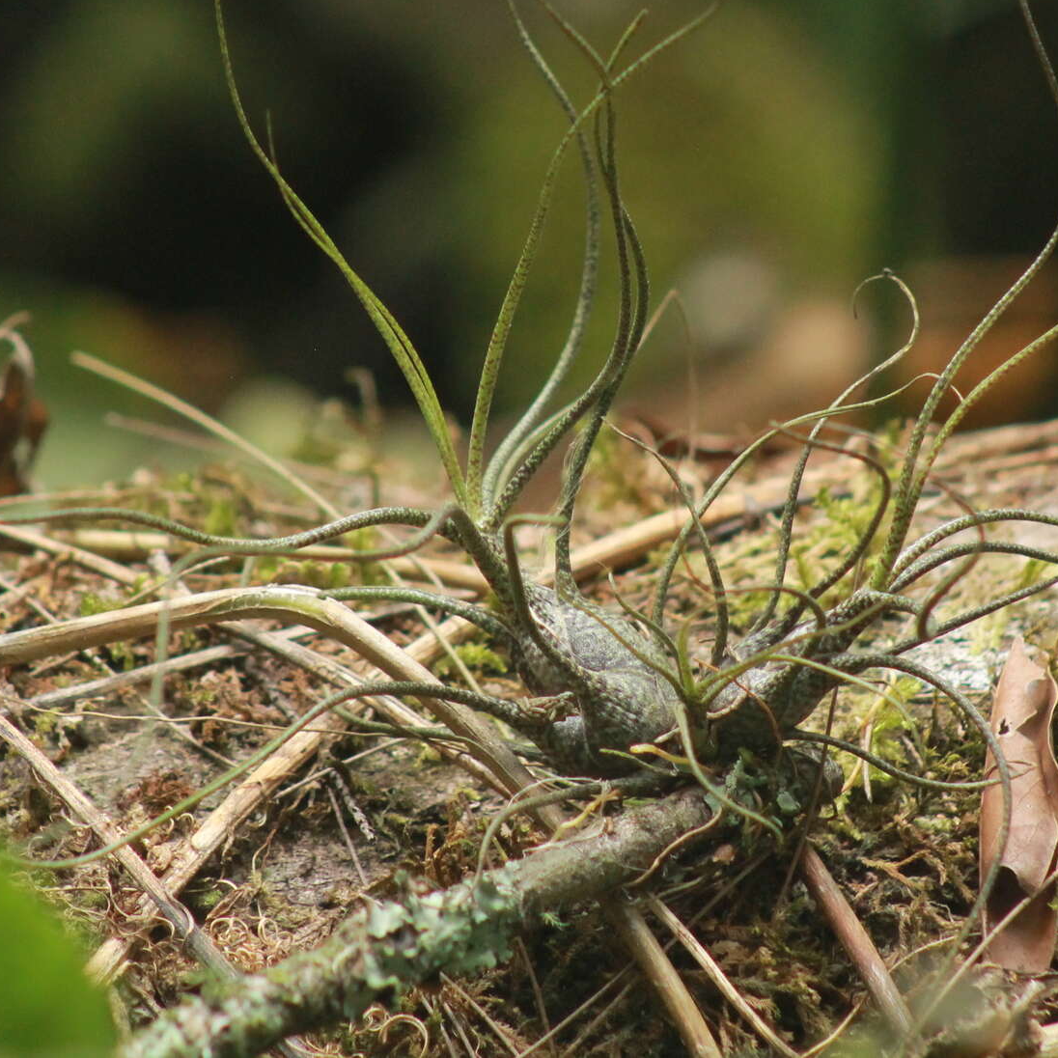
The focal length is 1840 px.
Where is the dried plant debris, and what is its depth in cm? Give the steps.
Pixel: (1027, 820)
Edge pixels: (1019, 969), (1023, 642)
Apparent size = √((1023 - 1019)² + (969 - 642)²) = 327 px
True size ≈ 5.0 cm
Depth = focal length · true size / apparent size = 1840 · 5.0 / 327 = 28.1 cm
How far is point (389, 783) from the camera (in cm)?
30.3
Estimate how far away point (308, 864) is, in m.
0.29
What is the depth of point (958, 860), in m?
0.28
